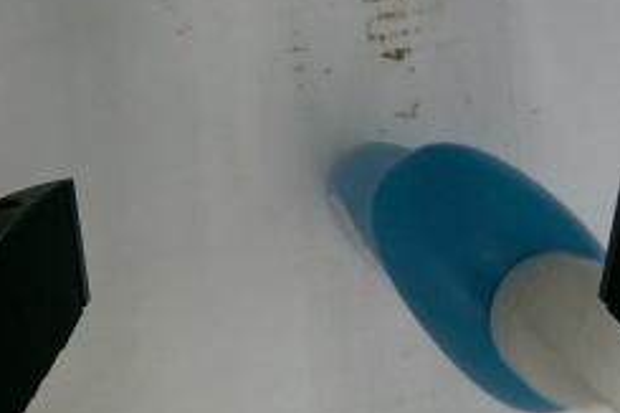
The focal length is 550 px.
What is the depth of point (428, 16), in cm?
30.9
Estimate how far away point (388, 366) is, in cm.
31.3
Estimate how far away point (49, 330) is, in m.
0.09
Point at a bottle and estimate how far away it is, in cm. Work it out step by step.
Position in the image: (489, 257)
Edge pixels: (410, 151), (600, 404)
Apparent size = sqrt((600 - 410)^2 + (404 - 151)^2) = 316 px
Physical size: about 8.1 cm
Depth = focal length * physical size / apparent size = 550 * 8.1 / 316 = 14.1 cm
